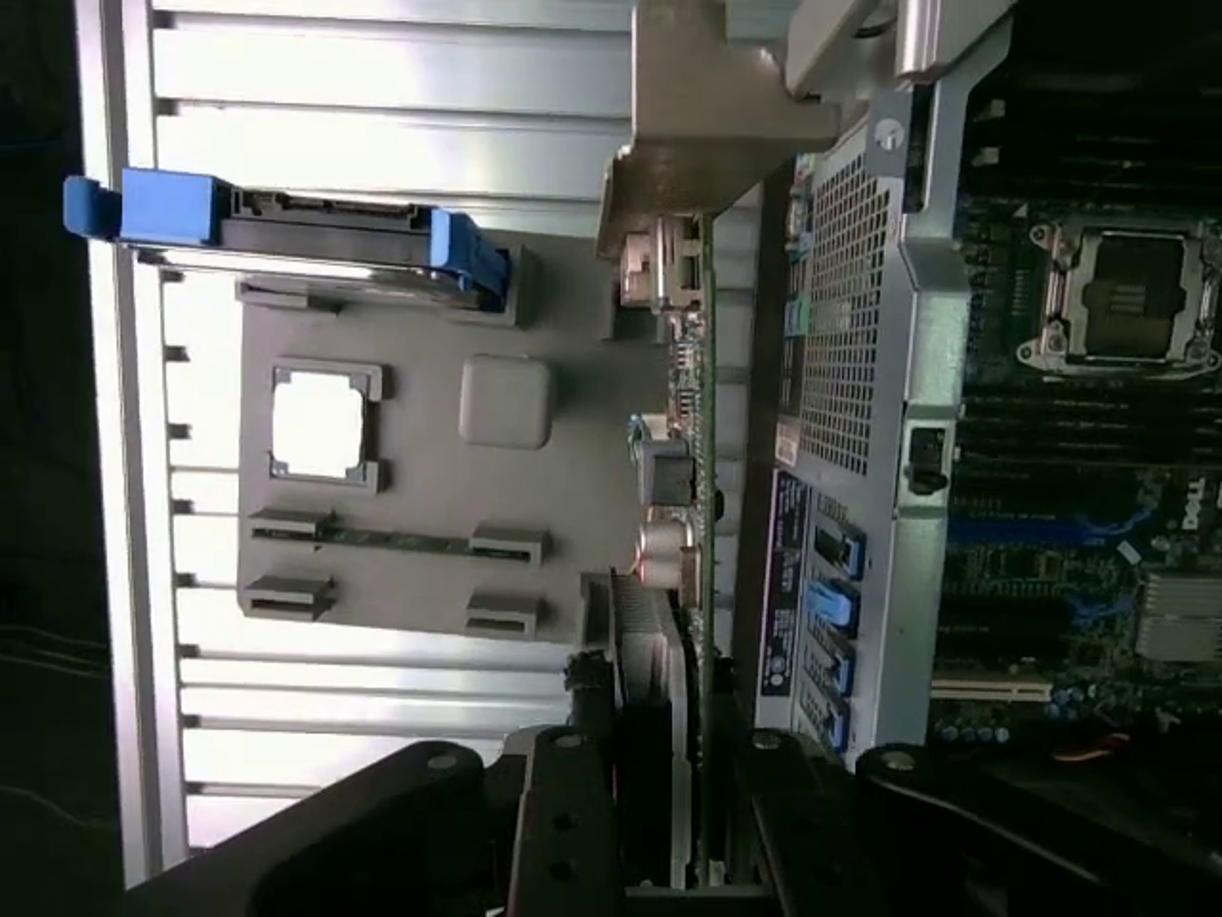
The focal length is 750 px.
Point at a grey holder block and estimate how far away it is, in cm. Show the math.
Pixel: (493, 616)
Edges: (466, 612), (538, 618)
Size in pixels = sqrt((538 - 466)^2 + (618 - 612)^2) = 72 px
Physical size: about 3.6 cm
Depth = focal length * physical size / size in pixels = 750 * 3.6 / 72 = 37.5 cm
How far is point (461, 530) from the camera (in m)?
0.390
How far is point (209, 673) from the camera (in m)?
0.409
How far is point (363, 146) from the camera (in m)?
0.369
